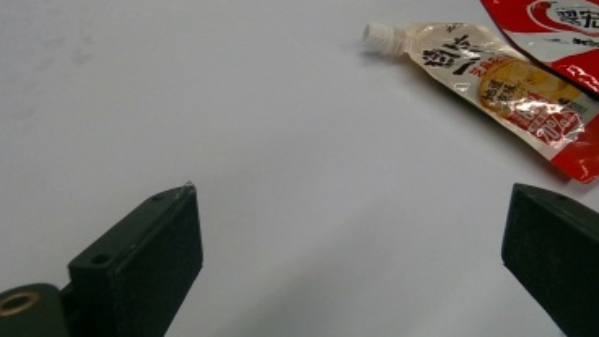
Query: I need the length of the white cap. Use inches. Answer in JSON.
Result: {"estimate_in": 1.0}
Query: Verify: width of the white cap > 2 in? Answer in JSON.
Result: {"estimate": false}
Query: how far away is the packet at (577, 131) from the camera in this shot
Use inches. Answer in JSON.
Result: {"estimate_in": 7.6}
